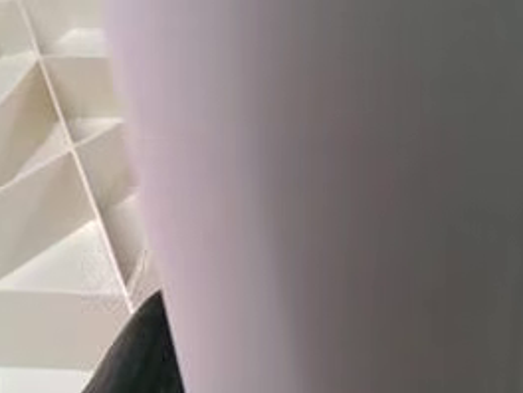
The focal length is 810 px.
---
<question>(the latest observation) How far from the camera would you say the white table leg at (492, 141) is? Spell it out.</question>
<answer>Five centimetres.</answer>
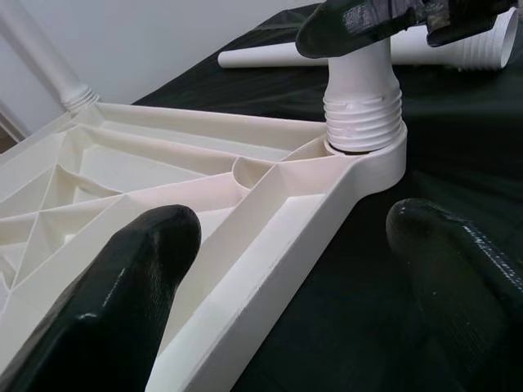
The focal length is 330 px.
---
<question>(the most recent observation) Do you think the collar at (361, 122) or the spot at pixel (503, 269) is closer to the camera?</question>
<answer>The spot at pixel (503, 269).</answer>
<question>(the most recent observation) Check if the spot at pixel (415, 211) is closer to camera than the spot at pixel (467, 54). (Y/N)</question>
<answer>Y.</answer>
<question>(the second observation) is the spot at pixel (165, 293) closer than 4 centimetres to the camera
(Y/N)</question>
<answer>N.</answer>
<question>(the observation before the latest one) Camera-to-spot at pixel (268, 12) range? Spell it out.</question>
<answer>Five centimetres.</answer>
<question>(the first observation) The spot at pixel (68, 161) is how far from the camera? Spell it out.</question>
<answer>Twenty-nine centimetres.</answer>
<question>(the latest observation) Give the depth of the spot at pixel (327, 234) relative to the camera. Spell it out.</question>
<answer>Eighteen centimetres.</answer>
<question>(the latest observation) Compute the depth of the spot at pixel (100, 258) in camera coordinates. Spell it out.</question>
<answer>Six centimetres.</answer>
